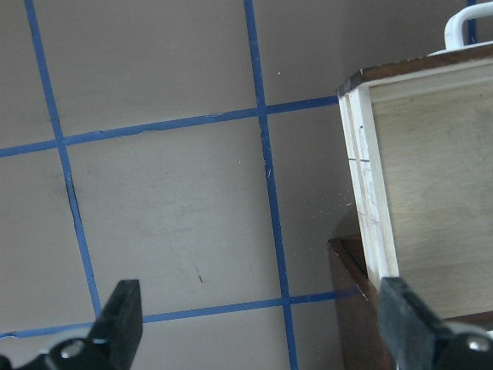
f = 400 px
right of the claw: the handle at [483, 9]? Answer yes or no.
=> Yes
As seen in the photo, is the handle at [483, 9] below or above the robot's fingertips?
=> Above
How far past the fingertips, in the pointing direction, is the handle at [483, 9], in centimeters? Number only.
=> 17.3
